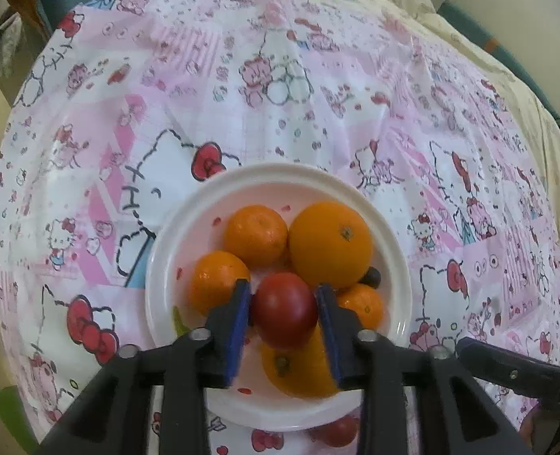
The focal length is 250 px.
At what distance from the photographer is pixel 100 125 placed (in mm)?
162

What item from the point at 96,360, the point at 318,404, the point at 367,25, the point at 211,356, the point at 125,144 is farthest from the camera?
the point at 367,25

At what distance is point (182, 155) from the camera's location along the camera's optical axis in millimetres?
191

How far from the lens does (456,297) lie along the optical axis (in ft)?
0.66

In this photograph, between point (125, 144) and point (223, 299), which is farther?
point (125, 144)

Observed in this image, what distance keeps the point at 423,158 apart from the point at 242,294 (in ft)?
0.86

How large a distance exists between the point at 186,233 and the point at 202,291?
47 millimetres

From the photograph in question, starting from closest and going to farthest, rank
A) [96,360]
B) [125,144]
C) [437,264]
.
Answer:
[96,360]
[125,144]
[437,264]

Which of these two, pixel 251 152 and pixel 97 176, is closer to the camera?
pixel 97 176

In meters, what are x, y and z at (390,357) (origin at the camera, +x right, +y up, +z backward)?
(0.035, -0.041, -0.064)

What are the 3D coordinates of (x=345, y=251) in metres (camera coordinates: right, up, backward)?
(0.041, -0.015, -0.151)

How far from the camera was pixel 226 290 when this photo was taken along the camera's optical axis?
136mm

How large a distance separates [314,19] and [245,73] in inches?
10.07

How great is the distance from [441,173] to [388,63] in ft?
0.68

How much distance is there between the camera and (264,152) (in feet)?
0.70

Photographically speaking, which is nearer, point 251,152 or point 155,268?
point 155,268

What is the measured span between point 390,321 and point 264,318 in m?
0.12

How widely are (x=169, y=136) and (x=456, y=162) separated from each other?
34.6cm

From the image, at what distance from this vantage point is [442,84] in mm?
350

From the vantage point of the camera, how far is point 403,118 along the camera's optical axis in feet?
0.93

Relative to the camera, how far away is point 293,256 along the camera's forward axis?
16.6 centimetres

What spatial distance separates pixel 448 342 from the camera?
183 millimetres

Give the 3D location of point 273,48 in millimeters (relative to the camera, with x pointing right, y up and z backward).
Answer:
(-9, 219, -243)
